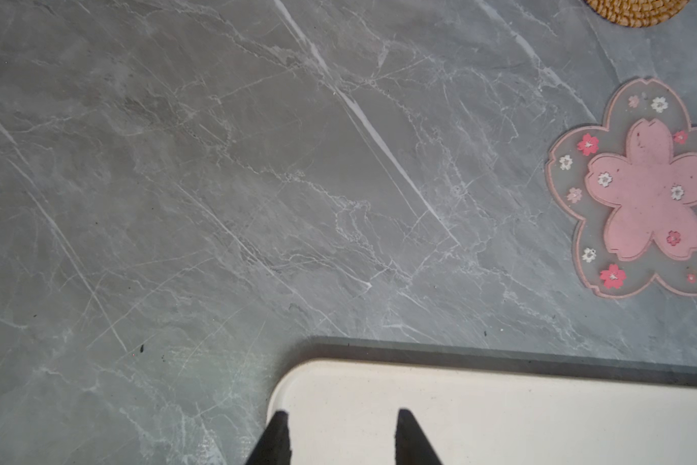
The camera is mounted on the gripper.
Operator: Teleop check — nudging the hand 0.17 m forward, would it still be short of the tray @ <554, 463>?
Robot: no
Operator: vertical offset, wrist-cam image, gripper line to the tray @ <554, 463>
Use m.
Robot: down 0.155 m
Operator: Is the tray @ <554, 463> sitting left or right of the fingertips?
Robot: right
